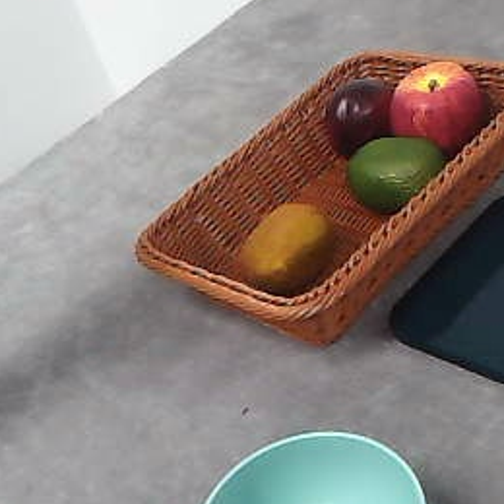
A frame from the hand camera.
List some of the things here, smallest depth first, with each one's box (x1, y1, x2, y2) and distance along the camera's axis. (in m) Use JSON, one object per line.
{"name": "yellow mango", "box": [238, 204, 335, 297], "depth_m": 0.604}
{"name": "green avocado", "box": [347, 138, 446, 213], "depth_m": 0.628}
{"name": "red apple", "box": [390, 60, 487, 157], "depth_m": 0.634}
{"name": "red apple", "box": [326, 78, 394, 157], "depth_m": 0.681}

